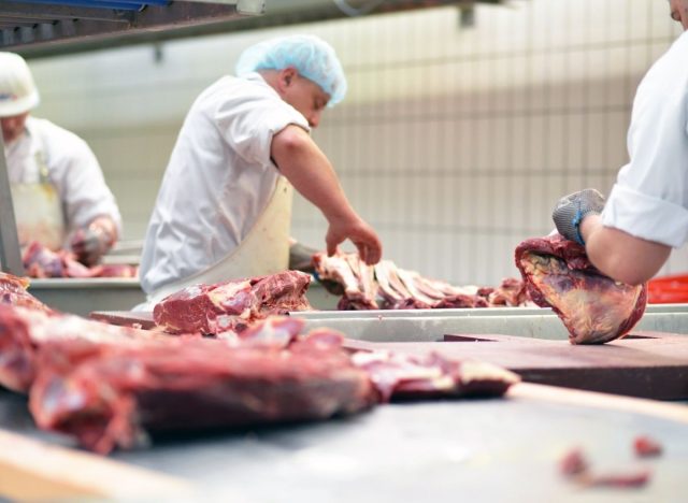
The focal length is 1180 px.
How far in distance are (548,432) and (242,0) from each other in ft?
5.08

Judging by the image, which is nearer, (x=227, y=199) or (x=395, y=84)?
(x=227, y=199)

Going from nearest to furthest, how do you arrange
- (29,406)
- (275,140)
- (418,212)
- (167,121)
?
(29,406)
(275,140)
(418,212)
(167,121)

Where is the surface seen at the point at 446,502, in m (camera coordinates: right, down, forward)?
(0.12, 0.31, 1.43)

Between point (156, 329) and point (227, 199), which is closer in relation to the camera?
point (156, 329)

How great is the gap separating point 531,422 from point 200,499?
66cm

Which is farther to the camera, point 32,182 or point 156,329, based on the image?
point 32,182

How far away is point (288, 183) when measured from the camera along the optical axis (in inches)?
181

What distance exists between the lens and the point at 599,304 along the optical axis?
2.99m

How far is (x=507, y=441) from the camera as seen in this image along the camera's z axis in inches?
67.8

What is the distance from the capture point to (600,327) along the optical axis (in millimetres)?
2990

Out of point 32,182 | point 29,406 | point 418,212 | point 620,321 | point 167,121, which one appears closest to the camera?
point 29,406

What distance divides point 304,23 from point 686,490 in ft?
23.0

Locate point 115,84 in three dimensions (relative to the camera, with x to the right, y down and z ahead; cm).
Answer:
(-212, -155, 1096)

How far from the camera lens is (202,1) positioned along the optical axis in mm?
2848

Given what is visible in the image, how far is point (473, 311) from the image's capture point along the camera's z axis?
3.59 metres

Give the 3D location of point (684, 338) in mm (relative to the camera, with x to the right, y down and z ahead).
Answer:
(930, 237, 3225)

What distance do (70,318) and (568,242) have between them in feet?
4.70

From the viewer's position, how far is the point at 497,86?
7805 millimetres

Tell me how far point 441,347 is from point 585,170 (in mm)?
4781

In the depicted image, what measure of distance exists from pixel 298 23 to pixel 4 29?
4800mm

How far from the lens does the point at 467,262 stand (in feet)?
26.0

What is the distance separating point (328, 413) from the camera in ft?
5.82
